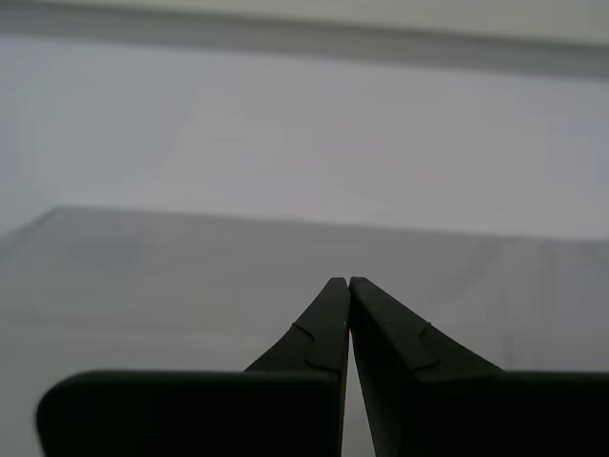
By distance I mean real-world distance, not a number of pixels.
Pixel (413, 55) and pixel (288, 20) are 144 mm apart.
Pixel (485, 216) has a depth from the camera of 547 mm.
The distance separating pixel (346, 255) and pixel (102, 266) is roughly 332 mm.
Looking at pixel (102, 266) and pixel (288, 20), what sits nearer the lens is pixel (288, 20).
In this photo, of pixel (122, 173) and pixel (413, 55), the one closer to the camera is pixel (413, 55).
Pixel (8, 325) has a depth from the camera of 421 mm.
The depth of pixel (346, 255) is 538 mm.
